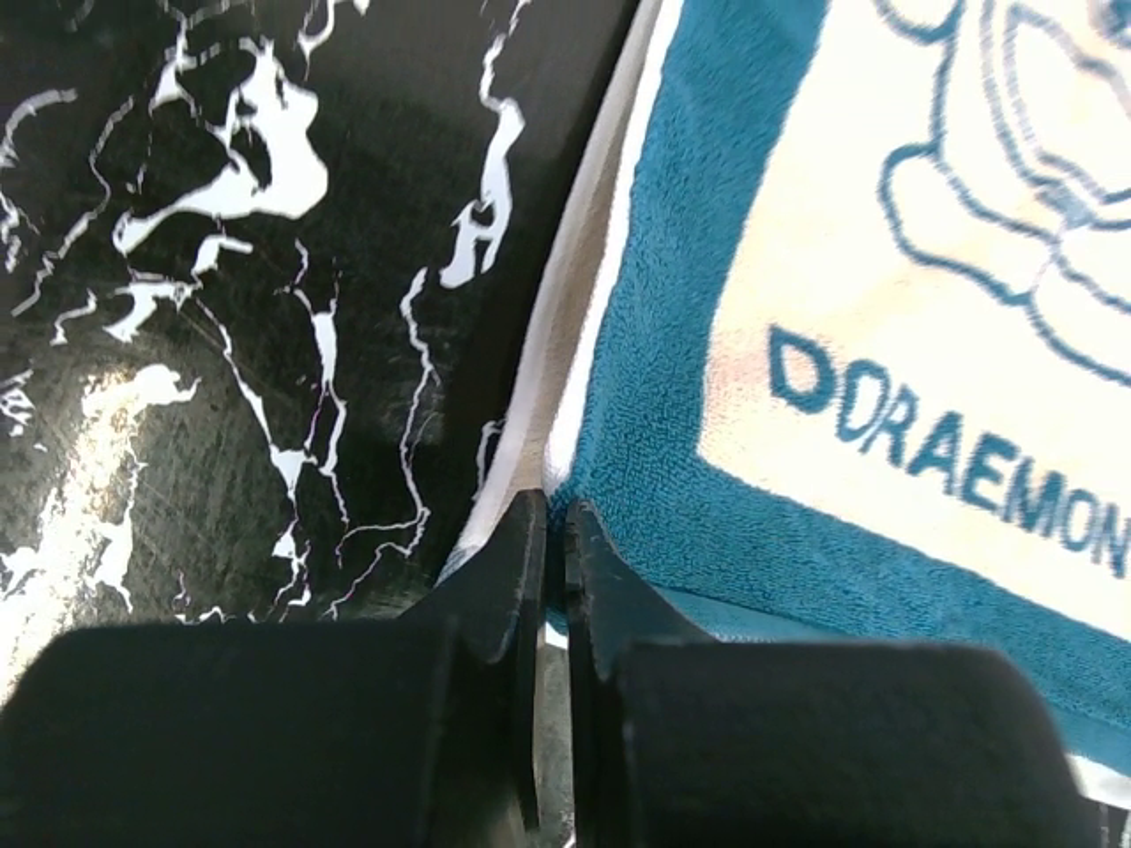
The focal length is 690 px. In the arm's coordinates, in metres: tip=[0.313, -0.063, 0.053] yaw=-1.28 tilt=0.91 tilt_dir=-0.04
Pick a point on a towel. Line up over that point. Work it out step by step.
Towel: at (842, 423)
Spot straight below the gripper: (504, 498)
Error right in the image ≈ 0.097 m
Error up in the image ≈ 0.021 m
Image right, in the arm's axes = (cos(yaw), sin(yaw)) = (cos(-1.28), sin(-1.28)) = (0.287, -0.958)
Image up, in the arm's axes = (-sin(yaw), cos(yaw)) = (0.958, 0.287)
Move = error right * image right + error up * image up = 0.097 * (0.287, -0.958) + 0.021 * (0.958, 0.287) = (0.048, -0.087) m
Goal = tip + move = (0.313, -0.063) + (0.048, -0.087) = (0.361, -0.150) m
Length of the move = sqrt(0.048^2 + (-0.087)^2) = 0.099 m
Lined up already (within 0.02 m)? 0.099 >= 0.02, so no
